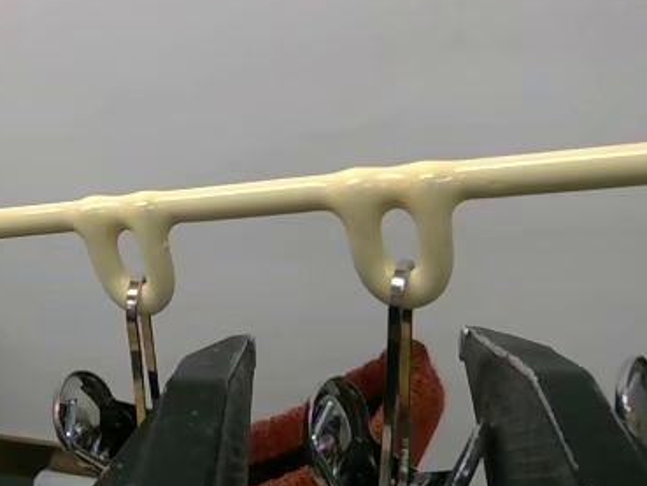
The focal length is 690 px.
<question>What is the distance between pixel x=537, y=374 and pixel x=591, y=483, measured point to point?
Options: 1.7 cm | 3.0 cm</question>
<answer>1.7 cm</answer>
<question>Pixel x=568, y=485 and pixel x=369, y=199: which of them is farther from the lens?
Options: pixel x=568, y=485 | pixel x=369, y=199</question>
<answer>pixel x=369, y=199</answer>
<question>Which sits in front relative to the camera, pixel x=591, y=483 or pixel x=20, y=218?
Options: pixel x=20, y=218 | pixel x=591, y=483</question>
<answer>pixel x=591, y=483</answer>
